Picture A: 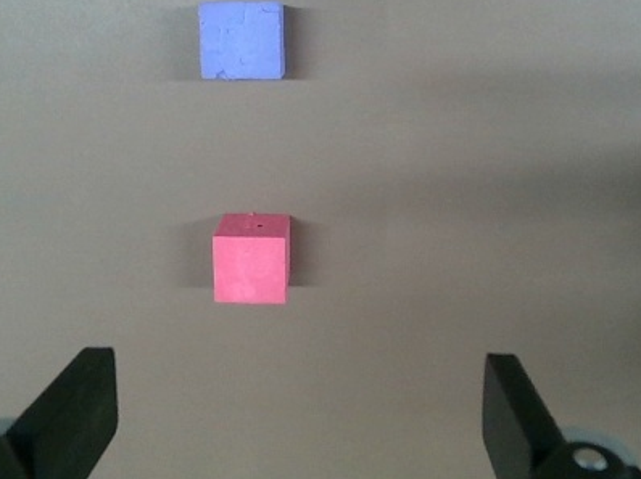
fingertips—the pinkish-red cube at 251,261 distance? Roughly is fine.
Approx. 36 centimetres
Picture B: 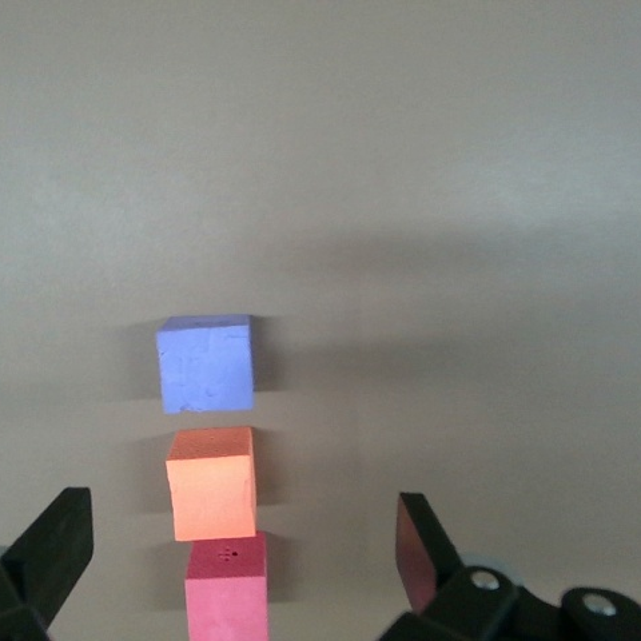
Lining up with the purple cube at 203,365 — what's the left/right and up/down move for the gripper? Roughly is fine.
Left 4 centimetres / up 2 centimetres
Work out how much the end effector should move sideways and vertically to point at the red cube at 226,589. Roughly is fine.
Left 3 centimetres / down 15 centimetres
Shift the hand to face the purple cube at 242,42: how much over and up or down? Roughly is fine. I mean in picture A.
Left 7 centimetres / up 12 centimetres
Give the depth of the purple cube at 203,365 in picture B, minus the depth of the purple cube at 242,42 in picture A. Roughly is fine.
-12 centimetres
